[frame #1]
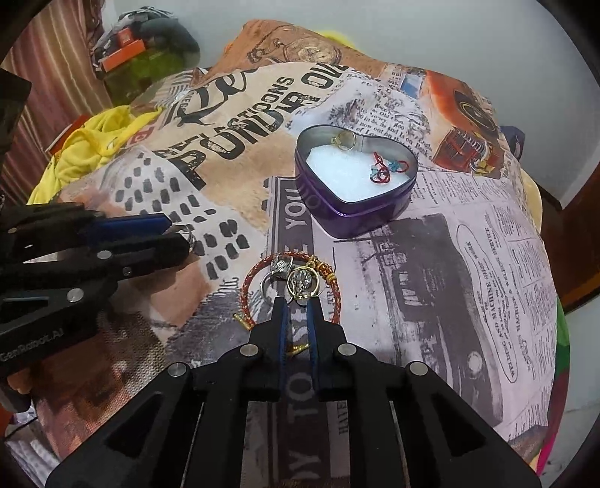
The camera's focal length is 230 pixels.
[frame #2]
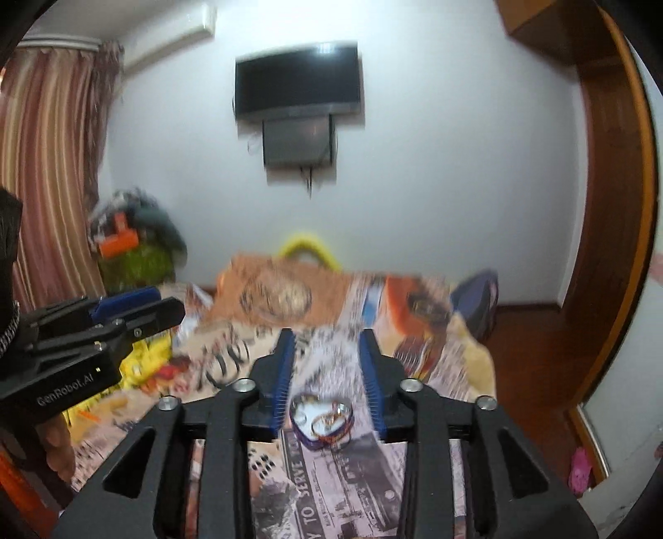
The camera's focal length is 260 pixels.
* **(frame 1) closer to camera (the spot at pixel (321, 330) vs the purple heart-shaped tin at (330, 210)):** the spot at pixel (321, 330)
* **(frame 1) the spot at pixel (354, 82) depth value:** 22.7 centimeters
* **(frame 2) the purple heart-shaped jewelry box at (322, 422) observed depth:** 35.2 centimeters
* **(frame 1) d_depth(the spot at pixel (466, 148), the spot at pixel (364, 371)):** 15.3 centimeters
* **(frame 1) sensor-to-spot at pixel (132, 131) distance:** 37.0 centimeters
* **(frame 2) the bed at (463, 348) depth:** 54.7 centimeters
